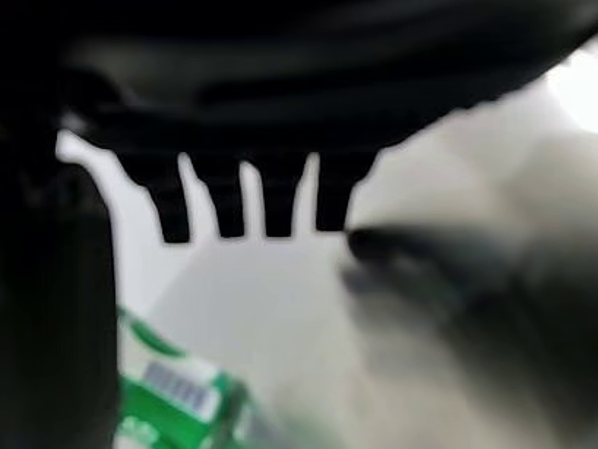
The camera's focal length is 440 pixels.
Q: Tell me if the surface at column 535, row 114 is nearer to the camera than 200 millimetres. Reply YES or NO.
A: YES
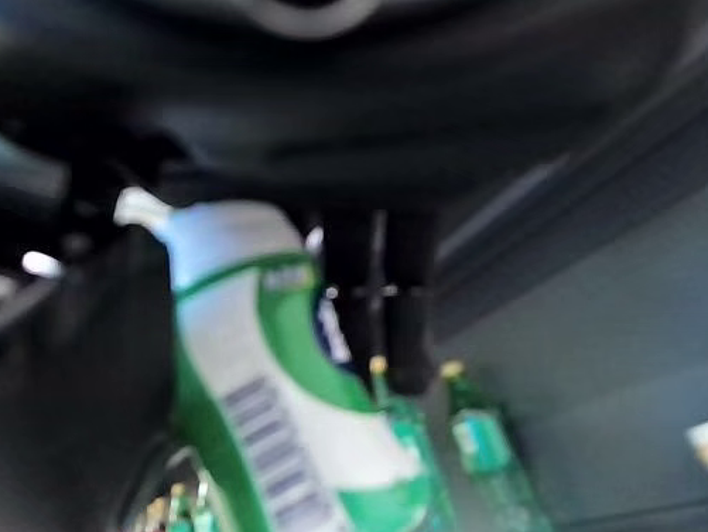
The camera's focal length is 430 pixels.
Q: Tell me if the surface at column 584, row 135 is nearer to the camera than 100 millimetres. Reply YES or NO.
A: YES
